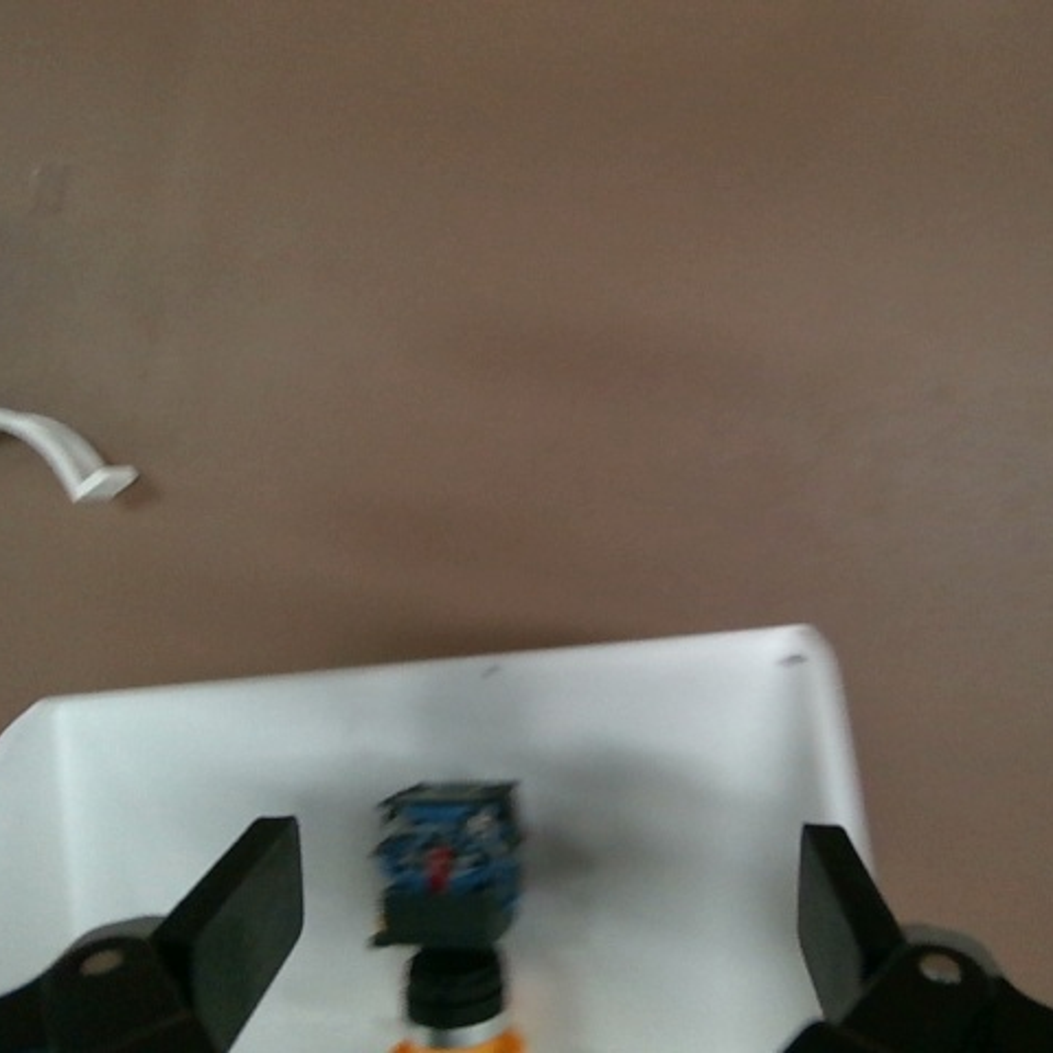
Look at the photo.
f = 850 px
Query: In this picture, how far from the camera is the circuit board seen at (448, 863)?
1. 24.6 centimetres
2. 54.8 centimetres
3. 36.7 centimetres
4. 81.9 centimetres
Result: 1. 24.6 centimetres
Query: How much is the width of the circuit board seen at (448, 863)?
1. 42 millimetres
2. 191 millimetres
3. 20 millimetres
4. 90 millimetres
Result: 1. 42 millimetres
